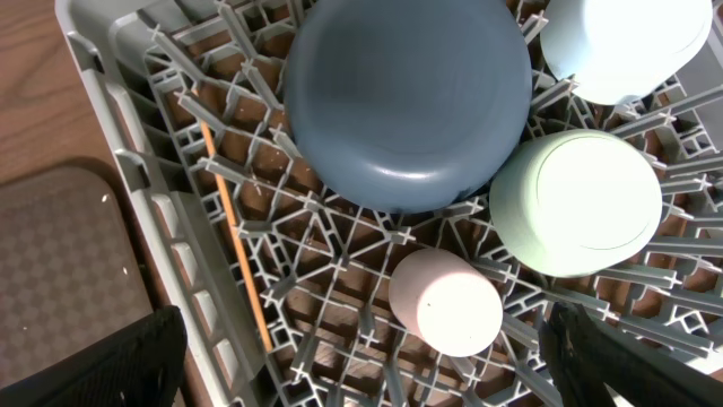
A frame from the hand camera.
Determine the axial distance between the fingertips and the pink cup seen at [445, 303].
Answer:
The pink cup seen at [445, 303] is 5 inches ahead.
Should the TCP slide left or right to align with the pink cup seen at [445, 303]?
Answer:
Confirmed: right.
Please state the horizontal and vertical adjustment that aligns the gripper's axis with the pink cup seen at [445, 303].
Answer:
In the gripper's own frame, pointing the fingers straight at the pink cup seen at [445, 303] calls for a shift of 2 inches to the right and 3 inches down.
